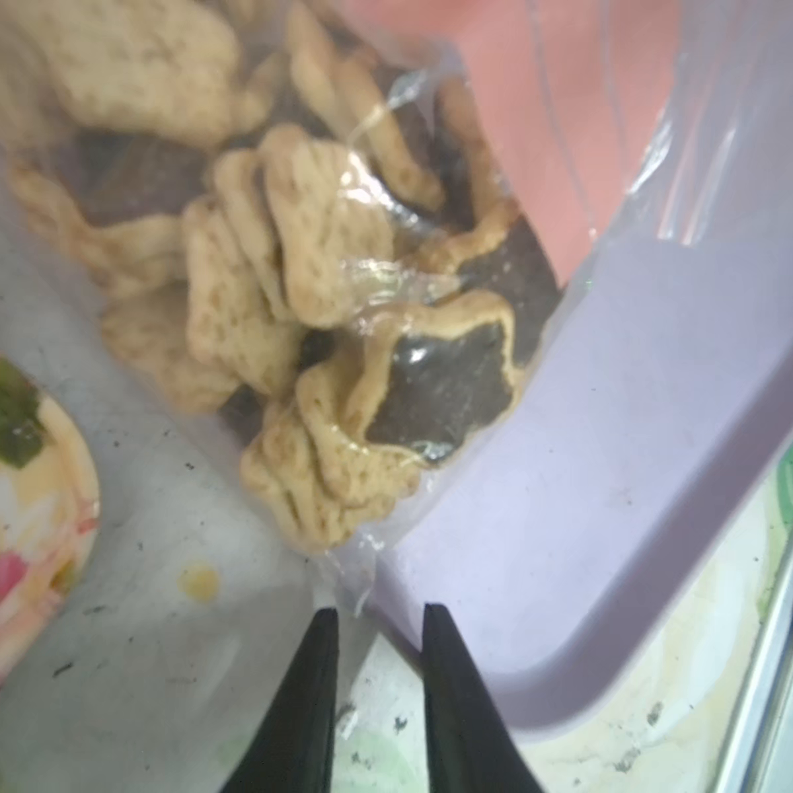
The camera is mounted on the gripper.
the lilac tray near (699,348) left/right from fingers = right by 0.099 metres
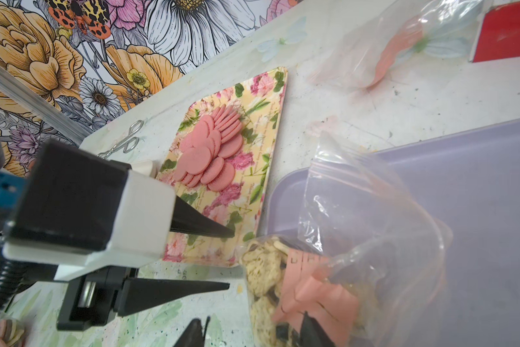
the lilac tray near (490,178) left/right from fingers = right by 0.172 metres
